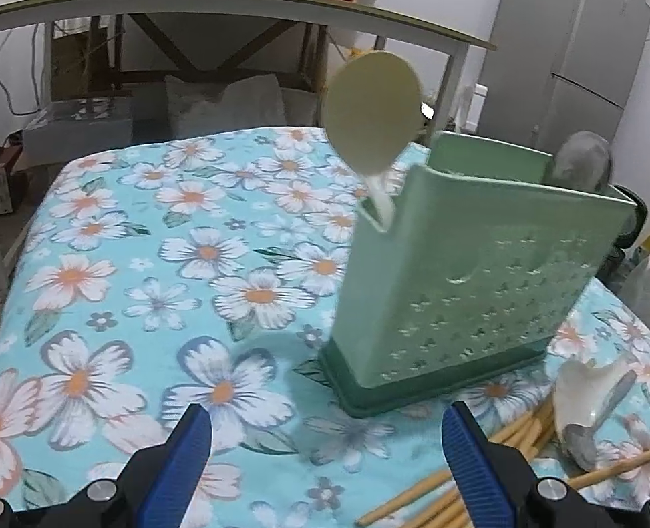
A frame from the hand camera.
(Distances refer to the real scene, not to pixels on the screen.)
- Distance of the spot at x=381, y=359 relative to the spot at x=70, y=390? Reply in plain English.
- 163 mm or so.
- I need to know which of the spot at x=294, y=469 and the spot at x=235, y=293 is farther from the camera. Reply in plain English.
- The spot at x=235, y=293 is deeper.
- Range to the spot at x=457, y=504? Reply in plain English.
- It's 168 mm away.
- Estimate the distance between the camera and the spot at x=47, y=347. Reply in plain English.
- Approximately 193 mm.
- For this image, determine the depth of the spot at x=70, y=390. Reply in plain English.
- It's 176 mm away.
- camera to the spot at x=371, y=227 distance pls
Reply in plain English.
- It's 182 mm away.
